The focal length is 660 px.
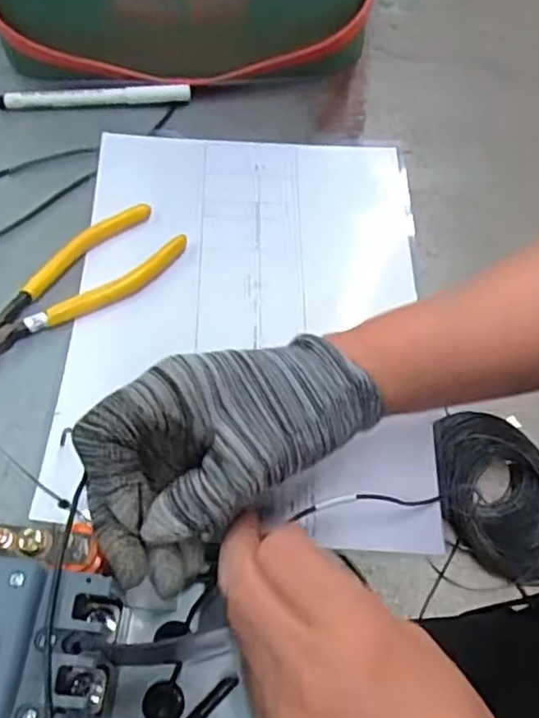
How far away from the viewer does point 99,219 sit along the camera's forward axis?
43.9 cm

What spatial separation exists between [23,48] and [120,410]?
351 millimetres

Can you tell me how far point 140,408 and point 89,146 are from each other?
0.281 meters

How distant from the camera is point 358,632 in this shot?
0.222m

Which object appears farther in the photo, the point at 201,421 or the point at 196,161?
the point at 196,161

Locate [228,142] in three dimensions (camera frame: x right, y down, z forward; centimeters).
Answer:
(-2.9, -15.4, 47.8)

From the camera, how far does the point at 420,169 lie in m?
1.400

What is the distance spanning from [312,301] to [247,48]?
23.4 cm

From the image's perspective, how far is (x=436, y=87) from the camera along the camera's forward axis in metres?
1.464

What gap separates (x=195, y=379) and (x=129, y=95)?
30.7 centimetres

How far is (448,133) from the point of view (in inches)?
56.16

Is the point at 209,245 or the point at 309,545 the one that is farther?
the point at 209,245

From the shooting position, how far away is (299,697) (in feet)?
0.742

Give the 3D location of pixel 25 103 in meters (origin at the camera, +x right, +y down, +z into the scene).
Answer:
(-0.177, -0.186, 0.489)

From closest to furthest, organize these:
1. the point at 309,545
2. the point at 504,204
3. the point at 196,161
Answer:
the point at 309,545, the point at 196,161, the point at 504,204

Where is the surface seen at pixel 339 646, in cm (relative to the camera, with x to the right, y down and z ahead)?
(2.4, 9.8, 21.9)

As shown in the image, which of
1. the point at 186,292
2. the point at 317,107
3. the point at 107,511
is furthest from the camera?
the point at 317,107

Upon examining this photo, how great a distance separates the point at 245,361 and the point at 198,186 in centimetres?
21.1

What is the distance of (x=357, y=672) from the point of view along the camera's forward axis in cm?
21.5

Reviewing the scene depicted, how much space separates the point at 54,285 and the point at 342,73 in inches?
11.29

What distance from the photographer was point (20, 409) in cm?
36.1

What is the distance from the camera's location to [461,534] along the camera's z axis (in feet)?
3.088

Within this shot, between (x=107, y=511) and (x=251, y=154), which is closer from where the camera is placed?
(x=107, y=511)
